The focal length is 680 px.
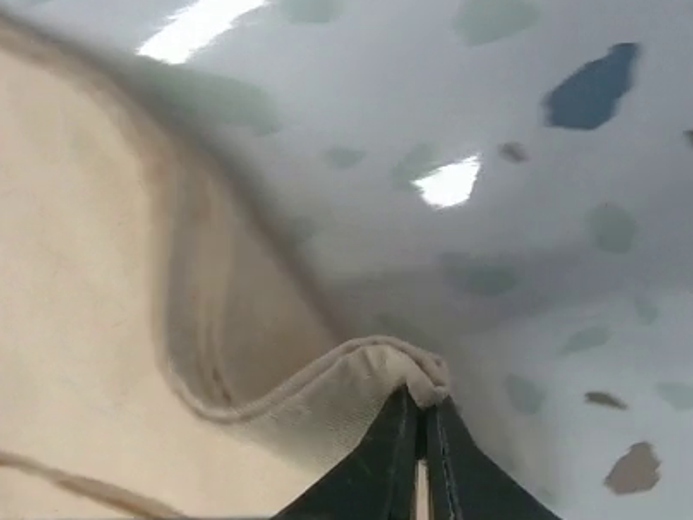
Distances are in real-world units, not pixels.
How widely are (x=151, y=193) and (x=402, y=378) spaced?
2.78 inches

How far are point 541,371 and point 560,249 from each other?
0.035 metres

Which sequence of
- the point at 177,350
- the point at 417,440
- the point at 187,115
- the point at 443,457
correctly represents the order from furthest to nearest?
1. the point at 177,350
2. the point at 187,115
3. the point at 417,440
4. the point at 443,457

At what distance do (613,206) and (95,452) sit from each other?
19.4cm

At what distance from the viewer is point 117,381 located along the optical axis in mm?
211

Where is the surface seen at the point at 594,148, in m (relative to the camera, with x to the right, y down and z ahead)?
(0.047, -0.021, 0.125)

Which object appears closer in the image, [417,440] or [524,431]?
[417,440]

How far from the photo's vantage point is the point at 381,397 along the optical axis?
0.158 m

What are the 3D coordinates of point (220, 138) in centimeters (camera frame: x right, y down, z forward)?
(-2.7, -2.6, 15.3)

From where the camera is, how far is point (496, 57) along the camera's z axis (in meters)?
0.123

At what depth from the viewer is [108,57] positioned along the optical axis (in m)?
0.152

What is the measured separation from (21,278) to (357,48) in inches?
4.78

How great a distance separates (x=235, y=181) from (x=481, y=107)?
59 millimetres

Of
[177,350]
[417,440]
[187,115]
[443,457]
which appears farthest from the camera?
[177,350]

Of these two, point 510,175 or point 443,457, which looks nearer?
point 443,457

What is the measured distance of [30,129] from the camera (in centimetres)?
16.5

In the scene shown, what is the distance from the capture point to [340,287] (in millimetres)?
165

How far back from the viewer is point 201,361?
0.612 feet

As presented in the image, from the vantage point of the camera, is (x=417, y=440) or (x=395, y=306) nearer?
(x=417, y=440)

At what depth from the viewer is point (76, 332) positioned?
203 millimetres

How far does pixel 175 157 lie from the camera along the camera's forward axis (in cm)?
15.5

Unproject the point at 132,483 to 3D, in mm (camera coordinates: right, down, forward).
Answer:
(-75, 79, 242)

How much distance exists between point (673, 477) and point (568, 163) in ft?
0.305
